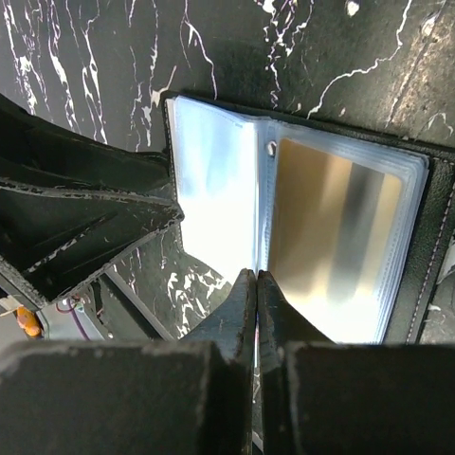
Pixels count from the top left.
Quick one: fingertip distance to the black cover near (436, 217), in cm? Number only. 7.0
